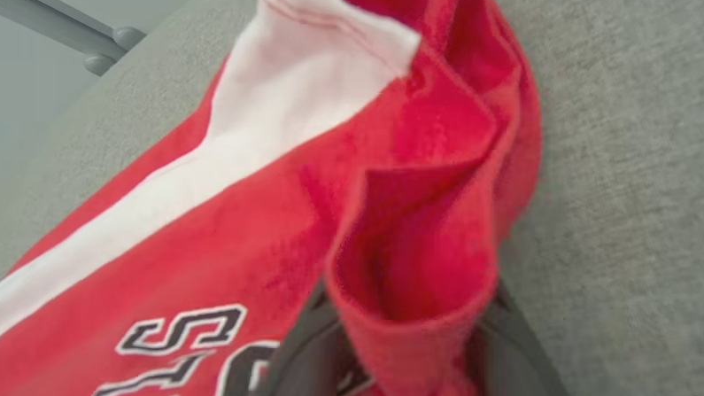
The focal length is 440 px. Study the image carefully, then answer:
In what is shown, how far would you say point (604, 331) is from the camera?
0.224 feet

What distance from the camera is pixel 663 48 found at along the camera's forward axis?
0.074m

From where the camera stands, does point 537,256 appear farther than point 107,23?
No

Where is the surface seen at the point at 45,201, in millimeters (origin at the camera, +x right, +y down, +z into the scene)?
(-163, 2, 247)

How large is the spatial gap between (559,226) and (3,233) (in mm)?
317

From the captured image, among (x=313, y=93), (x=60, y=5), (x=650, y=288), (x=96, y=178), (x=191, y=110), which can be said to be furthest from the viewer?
(x=60, y=5)

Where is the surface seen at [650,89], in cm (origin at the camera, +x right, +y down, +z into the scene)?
(5.3, -1.9, 7.4)

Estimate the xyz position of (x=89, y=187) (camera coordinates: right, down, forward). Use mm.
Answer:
(-121, -5, 214)

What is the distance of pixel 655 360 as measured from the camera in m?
0.063

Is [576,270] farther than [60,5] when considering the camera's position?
No

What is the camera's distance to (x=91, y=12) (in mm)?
552

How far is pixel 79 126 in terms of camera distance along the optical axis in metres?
0.250

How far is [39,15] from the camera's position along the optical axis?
1.784ft

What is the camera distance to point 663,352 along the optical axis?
0.204ft

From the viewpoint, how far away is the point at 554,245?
0.253 feet

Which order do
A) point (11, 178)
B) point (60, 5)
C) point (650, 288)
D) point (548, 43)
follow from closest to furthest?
point (650, 288), point (548, 43), point (11, 178), point (60, 5)

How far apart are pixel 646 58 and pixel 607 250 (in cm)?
3.6

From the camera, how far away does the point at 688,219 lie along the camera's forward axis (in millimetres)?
65

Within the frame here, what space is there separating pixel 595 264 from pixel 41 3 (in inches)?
25.70

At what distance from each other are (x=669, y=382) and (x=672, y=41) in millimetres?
59

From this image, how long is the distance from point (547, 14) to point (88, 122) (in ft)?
0.761

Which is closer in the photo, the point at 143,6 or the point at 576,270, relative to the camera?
the point at 576,270
